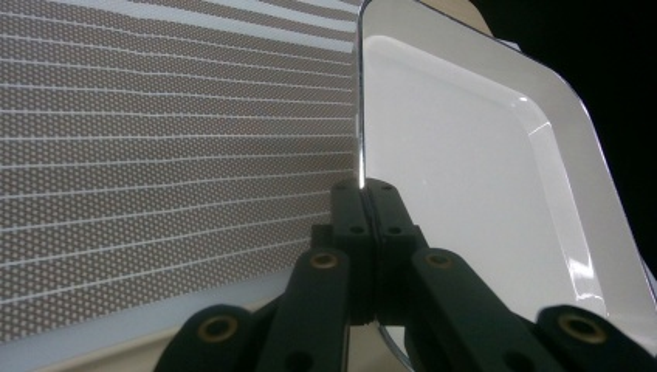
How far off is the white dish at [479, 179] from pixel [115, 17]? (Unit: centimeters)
roughly 20.9 cm
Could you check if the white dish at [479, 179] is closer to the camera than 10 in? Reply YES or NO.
YES
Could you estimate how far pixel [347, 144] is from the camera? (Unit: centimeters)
roughly 22.6 cm
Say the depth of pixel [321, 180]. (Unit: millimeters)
roughly 203 mm
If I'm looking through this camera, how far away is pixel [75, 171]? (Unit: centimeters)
roughly 13.9 cm
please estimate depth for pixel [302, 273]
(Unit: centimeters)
roughly 6.7 cm
